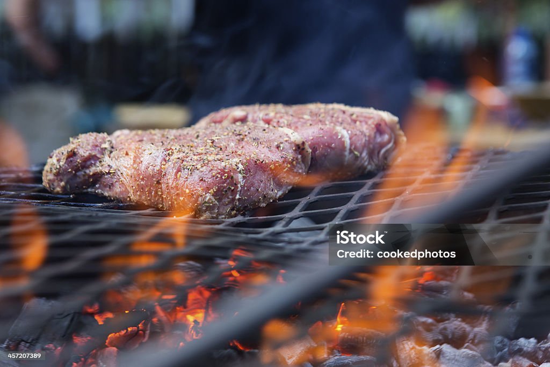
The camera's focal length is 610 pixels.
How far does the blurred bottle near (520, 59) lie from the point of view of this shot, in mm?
2136 mm
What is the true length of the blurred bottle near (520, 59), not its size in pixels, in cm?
21.0 cm
